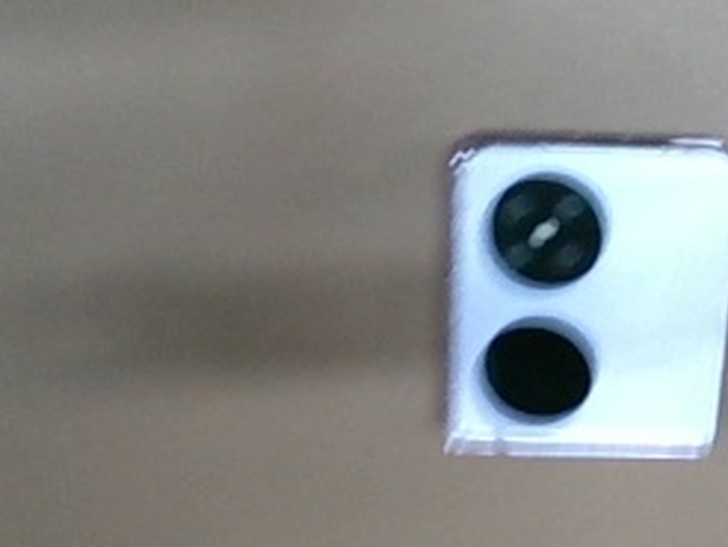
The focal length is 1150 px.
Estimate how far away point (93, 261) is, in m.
0.32
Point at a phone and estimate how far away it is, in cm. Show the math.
Position in the image: (590, 297)
Edges: (592, 455), (598, 142)
Size in pixels = sqrt((598 - 592)^2 + (455 - 142)^2) = 313 px
Physical size: about 9.2 cm
Depth = focal length * physical size / size in pixels = 1150 * 9.2 / 313 = 33.8 cm
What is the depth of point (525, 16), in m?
0.30
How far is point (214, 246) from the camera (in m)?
0.32
